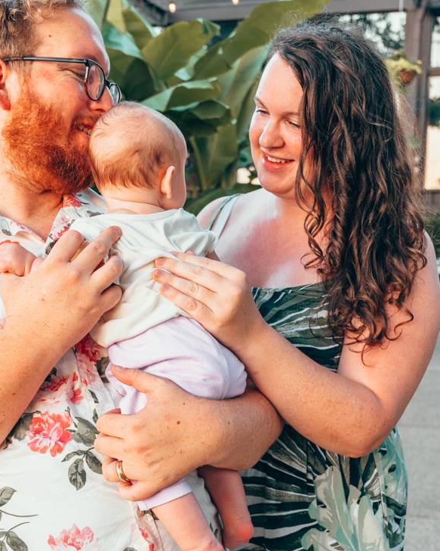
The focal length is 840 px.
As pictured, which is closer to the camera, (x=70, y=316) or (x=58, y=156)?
(x=70, y=316)

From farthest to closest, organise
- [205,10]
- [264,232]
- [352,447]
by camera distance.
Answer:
[205,10], [264,232], [352,447]

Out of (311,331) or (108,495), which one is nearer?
(108,495)

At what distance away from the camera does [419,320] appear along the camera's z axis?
180 cm

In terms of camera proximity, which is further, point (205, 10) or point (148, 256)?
point (205, 10)

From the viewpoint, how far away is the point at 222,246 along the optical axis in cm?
217

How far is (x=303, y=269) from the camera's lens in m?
1.95

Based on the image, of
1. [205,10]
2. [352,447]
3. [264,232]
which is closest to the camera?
[352,447]

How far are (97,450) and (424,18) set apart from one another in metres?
12.9

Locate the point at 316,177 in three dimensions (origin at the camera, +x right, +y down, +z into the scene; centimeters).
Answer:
(22, -22, 189)

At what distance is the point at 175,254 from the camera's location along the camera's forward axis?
5.33 ft

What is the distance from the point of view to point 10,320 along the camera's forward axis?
1.44m

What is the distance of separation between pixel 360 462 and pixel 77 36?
1.14 m

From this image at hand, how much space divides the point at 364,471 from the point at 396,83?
93 cm

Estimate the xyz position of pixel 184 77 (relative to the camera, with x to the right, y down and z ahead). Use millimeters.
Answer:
(-210, -1172, 4953)

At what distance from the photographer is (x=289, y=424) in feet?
5.92

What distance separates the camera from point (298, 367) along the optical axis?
5.40ft

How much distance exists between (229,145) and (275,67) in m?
3.29

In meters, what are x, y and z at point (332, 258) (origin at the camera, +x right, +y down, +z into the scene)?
(0.25, -0.04, 1.86)

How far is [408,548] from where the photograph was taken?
15.5ft

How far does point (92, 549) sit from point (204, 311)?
0.46 metres

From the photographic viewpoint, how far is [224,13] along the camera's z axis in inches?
554

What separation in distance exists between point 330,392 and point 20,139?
81 centimetres
